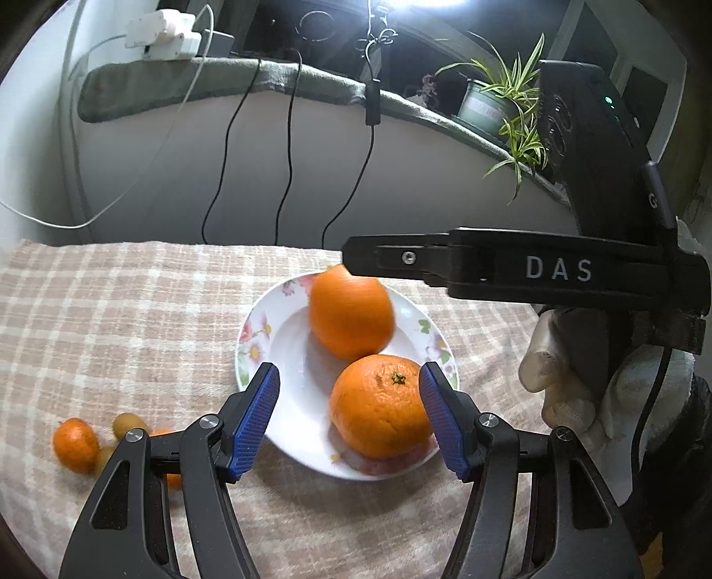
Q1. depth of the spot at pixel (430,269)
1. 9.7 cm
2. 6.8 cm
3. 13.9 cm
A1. 1.

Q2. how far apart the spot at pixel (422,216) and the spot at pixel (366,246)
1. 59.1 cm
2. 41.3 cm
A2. 2.

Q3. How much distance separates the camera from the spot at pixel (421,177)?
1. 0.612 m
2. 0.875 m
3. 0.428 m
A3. 3.

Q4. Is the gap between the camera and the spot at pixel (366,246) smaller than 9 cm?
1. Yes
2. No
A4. 2.

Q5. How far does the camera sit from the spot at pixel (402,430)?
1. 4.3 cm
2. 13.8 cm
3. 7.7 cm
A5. 2.

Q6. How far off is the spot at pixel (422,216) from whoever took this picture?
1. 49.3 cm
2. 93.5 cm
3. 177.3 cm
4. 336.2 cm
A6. 1.

